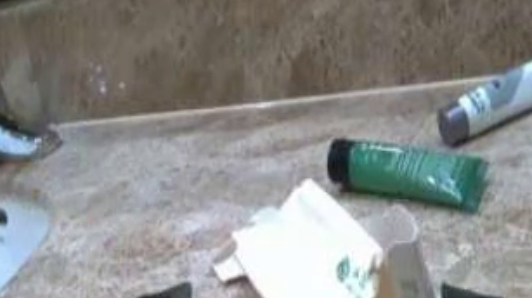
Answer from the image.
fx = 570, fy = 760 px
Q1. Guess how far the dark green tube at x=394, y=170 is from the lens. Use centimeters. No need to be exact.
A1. 36 centimeters.

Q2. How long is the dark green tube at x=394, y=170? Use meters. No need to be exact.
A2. 0.10 meters.

